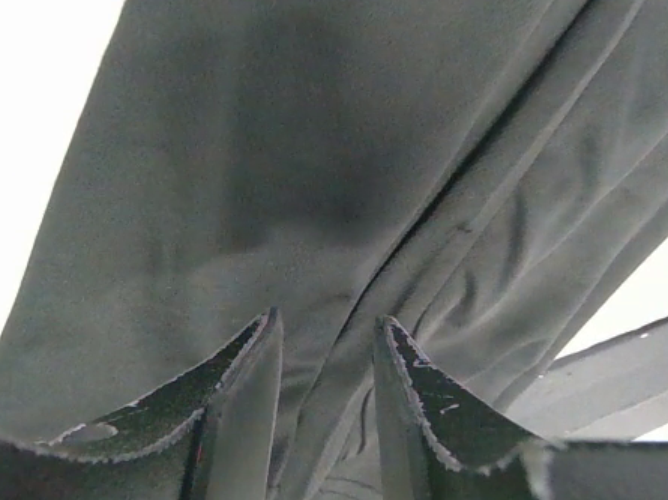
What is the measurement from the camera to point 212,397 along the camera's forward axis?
0.090 metres

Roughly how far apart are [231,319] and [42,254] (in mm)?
60

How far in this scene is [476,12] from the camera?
15.4 centimetres

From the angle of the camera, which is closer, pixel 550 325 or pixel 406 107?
pixel 406 107

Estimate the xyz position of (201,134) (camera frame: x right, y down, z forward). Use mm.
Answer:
(-32, -28, 145)

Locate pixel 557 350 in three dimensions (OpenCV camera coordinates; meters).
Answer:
(0.103, 0.046, 0.266)

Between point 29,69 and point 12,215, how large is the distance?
36 mm

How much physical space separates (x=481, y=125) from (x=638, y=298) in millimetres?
157

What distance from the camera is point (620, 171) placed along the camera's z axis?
0.649ft

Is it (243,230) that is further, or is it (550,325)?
(550,325)

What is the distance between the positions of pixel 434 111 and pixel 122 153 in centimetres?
8.5

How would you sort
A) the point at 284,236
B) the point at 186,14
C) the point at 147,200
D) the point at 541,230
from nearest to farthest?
the point at 186,14 < the point at 147,200 < the point at 284,236 < the point at 541,230

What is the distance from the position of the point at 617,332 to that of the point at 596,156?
136mm

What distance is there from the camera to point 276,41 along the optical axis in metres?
0.138

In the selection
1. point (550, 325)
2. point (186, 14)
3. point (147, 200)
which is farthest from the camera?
point (550, 325)

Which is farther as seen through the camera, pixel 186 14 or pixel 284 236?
pixel 284 236

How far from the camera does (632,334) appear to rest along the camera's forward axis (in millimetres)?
297

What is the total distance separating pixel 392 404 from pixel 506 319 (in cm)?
15.8

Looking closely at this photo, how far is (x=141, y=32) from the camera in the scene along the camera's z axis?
12.7cm

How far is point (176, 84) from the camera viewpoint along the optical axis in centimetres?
13.6

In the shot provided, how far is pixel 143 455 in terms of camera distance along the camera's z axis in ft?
0.195

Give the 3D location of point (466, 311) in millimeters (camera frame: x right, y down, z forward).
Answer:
(49, 23, 217)

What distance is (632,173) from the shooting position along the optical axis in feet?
0.700
